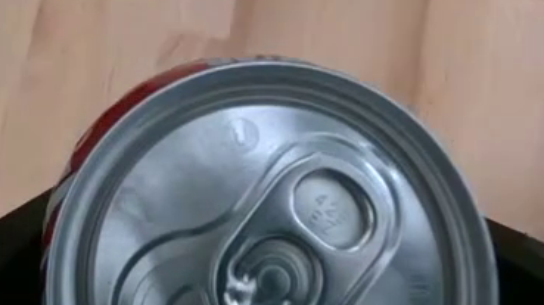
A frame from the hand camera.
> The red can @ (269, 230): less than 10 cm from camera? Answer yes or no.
Yes.
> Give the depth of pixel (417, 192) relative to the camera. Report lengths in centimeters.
7.3 cm.
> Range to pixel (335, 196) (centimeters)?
7.0 cm.
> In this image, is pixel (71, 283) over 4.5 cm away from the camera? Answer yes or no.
Yes.
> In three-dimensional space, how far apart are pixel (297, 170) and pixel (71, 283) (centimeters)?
3.5 cm.
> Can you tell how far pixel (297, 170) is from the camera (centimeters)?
6.9 cm.
